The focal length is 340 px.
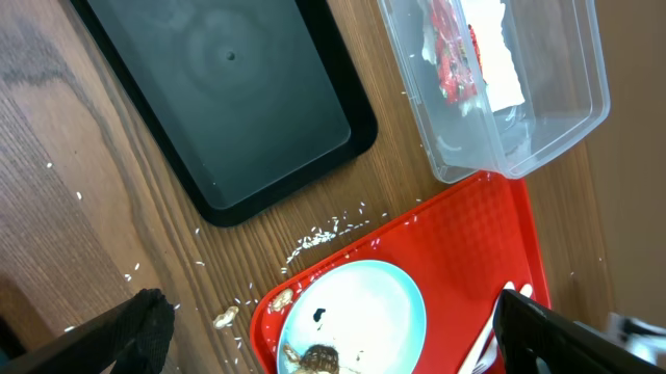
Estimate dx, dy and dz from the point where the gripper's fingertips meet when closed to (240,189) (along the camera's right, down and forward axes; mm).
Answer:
(-89, -32, 233)

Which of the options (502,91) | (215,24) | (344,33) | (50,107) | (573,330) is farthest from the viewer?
(502,91)

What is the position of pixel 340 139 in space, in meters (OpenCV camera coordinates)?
(0.008, -0.052, 0.365)

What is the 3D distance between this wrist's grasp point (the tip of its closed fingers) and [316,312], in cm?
28.7

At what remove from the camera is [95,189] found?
280mm

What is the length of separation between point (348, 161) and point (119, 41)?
231 millimetres

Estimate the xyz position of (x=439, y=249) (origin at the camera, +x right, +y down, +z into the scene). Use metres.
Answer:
(0.137, 0.080, 0.433)

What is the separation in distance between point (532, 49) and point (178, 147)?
436 millimetres

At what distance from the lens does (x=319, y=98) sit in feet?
1.155

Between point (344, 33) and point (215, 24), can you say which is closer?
point (215, 24)

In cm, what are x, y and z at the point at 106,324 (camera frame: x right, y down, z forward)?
(-4.8, 2.9, 7.1)

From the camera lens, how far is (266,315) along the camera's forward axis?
34.5cm

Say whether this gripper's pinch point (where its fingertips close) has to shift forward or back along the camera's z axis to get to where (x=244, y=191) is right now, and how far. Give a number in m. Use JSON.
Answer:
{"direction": "forward", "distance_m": 0.234}

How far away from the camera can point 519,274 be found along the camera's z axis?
501mm

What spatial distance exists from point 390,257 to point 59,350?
36.5cm

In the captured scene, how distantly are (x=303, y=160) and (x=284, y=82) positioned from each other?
80 mm

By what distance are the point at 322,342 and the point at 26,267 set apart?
0.274 metres

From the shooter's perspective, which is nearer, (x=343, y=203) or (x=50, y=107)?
(x=50, y=107)

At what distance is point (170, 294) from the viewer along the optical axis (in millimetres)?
311

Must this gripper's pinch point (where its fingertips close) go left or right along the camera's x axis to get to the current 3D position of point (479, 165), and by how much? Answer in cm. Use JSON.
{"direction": "right", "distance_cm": 16.0}

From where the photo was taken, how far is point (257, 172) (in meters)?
0.333

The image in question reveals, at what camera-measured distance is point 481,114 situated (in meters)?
0.321

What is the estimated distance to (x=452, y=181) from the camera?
0.424m

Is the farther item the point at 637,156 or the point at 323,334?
the point at 637,156

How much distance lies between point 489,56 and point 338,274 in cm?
32.1

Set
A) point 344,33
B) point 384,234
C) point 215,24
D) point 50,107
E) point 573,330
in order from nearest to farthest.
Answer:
1. point 573,330
2. point 50,107
3. point 215,24
4. point 344,33
5. point 384,234

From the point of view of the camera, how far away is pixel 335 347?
0.373 meters
